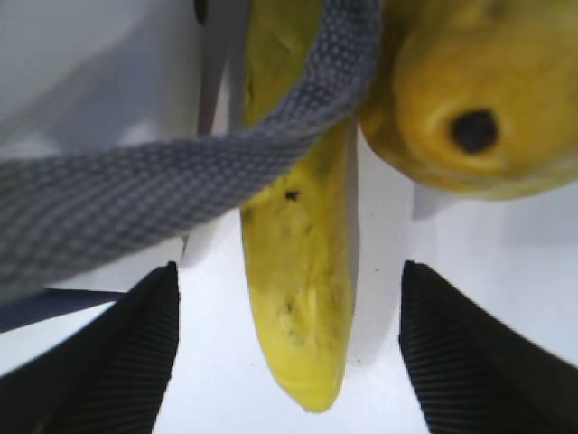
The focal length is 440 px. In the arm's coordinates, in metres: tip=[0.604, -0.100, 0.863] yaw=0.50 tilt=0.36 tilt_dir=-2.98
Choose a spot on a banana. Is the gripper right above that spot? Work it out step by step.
Banana: pixel (302, 289)
Where the gripper would land: (286, 293)
Offset right in the image ≈ 0.005 m
Offset up in the image ≈ 0.002 m
Image right, in the arm's axes = (cos(yaw), sin(yaw)) = (cos(0.50), sin(0.50)) = (0.878, 0.479)
Image up, in the arm's axes = (-sin(yaw), cos(yaw)) = (-0.479, 0.878)
Move = offset right · image right + offset up · image up = 0.005 · (0.878, 0.479) + 0.002 · (-0.479, 0.878) = (0.003, 0.004) m
New position = tip + move = (0.604, -0.100) + (0.003, 0.004) = (0.607, -0.096) m
Distance to move = √(0.003² + 0.004²) = 0.005 m
Lined up (within 0.02 m)? 0.005 < 0.02, so yes
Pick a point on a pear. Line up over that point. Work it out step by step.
Pear: pixel (479, 108)
Where the gripper would land: (286, 293)
Offset right in the image ≈ 0.040 m
Offset up in the image ≈ 0.053 m
Image right, in the arm's axes = (cos(yaw), sin(yaw)) = (cos(0.50), sin(0.50)) = (0.878, 0.479)
Image up, in the arm's axes = (-sin(yaw), cos(yaw)) = (-0.479, 0.878)
Move = offset right · image right + offset up · image up = 0.040 · (0.878, 0.479) + 0.053 · (-0.479, 0.878) = (0.010, 0.066) m
New position = tip + move = (0.604, -0.100) + (0.010, 0.066) = (0.614, -0.034) m
Distance to move = √(0.010² + 0.066²) = 0.067 m
Lined up before the move (within 0.02 m)? 0.067 ≥ 0.02, so no
